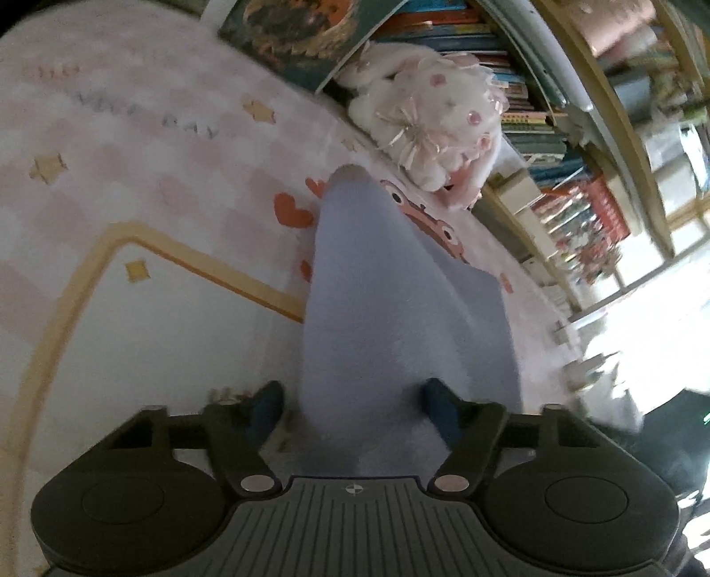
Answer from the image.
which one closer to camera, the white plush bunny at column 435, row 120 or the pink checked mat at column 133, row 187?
the pink checked mat
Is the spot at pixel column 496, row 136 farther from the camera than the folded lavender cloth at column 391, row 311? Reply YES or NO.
YES
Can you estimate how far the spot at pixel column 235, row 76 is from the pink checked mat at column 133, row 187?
0.203 meters
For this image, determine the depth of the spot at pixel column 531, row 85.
0.386 meters
